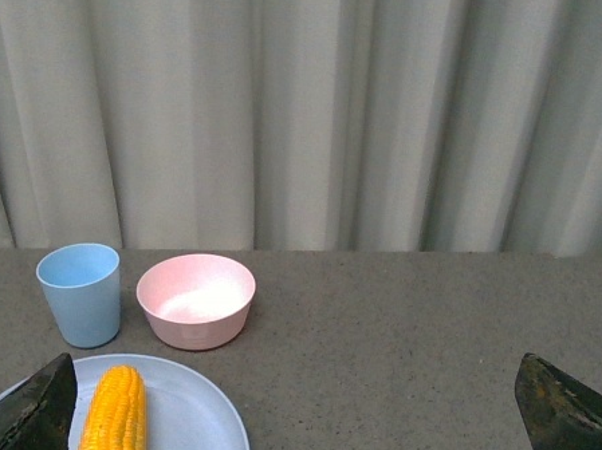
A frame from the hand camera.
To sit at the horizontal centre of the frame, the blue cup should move right.
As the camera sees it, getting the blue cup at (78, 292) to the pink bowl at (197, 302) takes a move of 99 mm right, 19 mm down and 105 mm forward.
